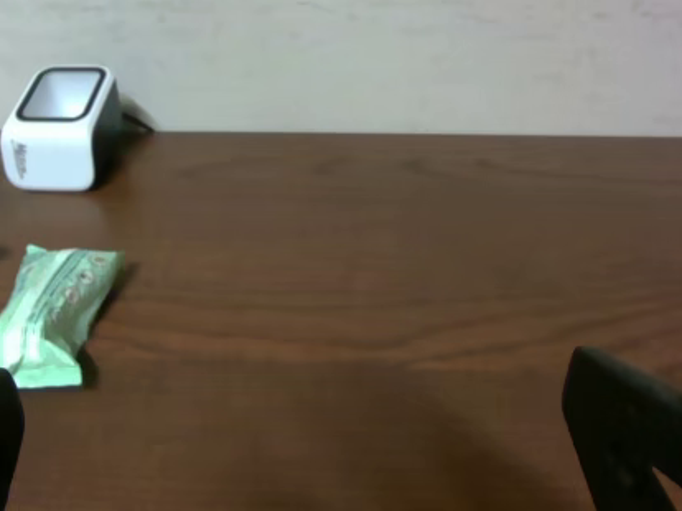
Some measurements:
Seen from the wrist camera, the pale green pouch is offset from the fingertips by 130 mm to the left.
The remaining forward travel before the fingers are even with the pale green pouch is 158 mm.
